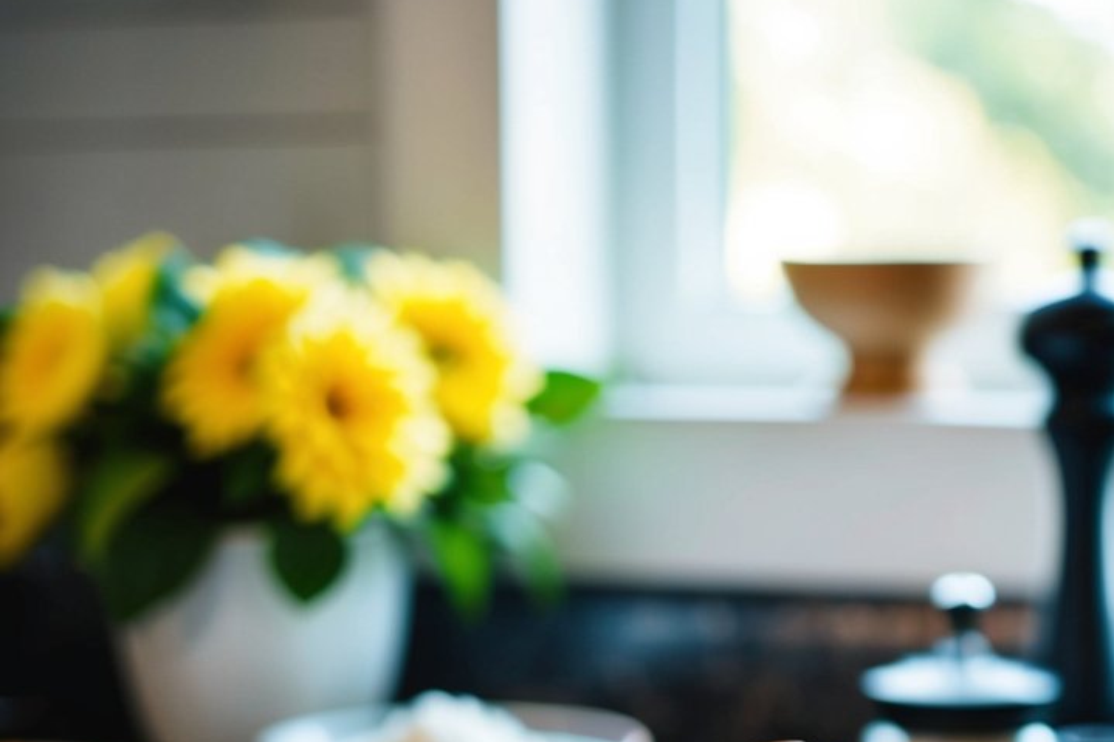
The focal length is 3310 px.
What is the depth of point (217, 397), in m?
1.15
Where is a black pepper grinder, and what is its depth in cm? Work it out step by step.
Pixel: (1094, 488)
Edge pixels: (1091, 225), (1102, 722)
Size in the image = sqrt((1102 - 1091)^2 + (722 - 225)^2) = 497 px
True size: about 16.7 cm
Depth = focal length * true size / size in the image = 3310 * 16.7 / 497 = 111.2 cm
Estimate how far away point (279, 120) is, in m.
1.30
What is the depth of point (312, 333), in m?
1.13
